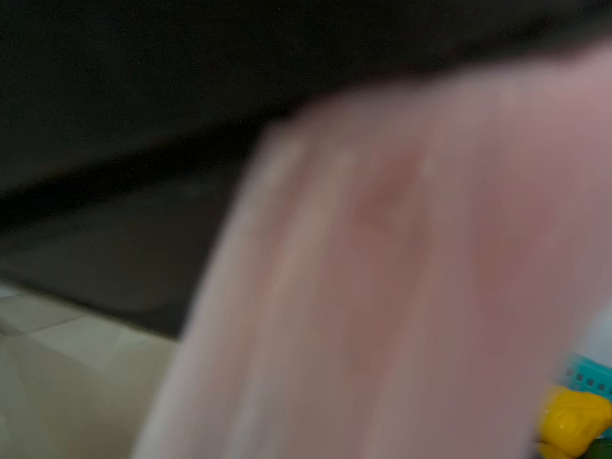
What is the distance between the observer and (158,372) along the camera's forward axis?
0.34m

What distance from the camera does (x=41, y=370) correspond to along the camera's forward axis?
28.6 centimetres

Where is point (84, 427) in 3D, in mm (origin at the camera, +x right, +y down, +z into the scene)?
(-190, 161, 311)

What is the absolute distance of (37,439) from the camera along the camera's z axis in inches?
11.04

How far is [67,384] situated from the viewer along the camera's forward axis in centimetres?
29.8

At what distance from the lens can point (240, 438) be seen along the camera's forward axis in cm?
6.2

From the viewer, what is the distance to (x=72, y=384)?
0.30 meters

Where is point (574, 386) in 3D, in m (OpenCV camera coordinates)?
(0.329, 0.180, 0.339)

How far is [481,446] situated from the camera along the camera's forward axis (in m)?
0.06

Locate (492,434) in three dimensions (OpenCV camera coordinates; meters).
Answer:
(0.040, 0.041, 0.062)

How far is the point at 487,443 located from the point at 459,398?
1.6 centimetres

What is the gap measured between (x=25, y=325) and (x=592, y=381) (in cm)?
57.3

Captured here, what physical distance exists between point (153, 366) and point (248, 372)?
1.053ft

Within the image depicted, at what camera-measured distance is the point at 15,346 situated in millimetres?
278

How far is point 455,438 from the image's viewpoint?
5.9 centimetres
